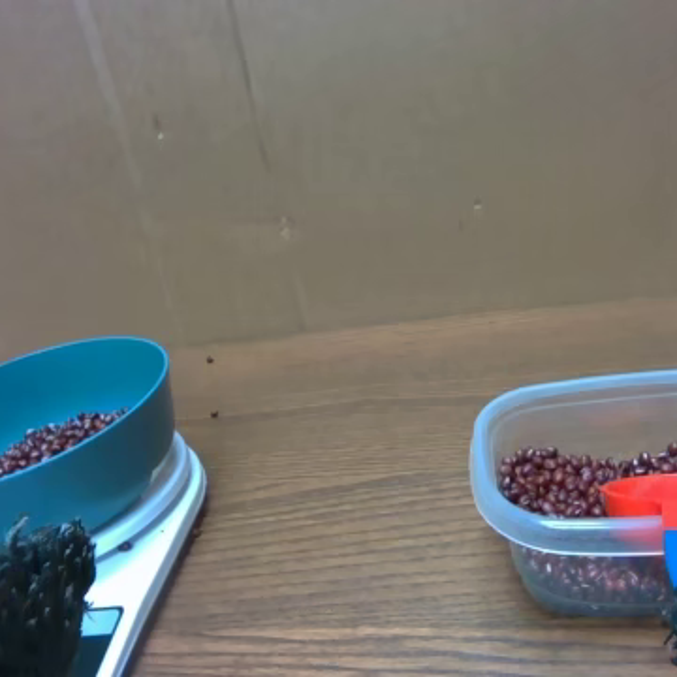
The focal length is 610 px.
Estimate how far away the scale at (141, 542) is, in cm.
34.5
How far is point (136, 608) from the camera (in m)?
0.311
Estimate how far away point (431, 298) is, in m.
0.621
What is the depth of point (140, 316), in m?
0.664
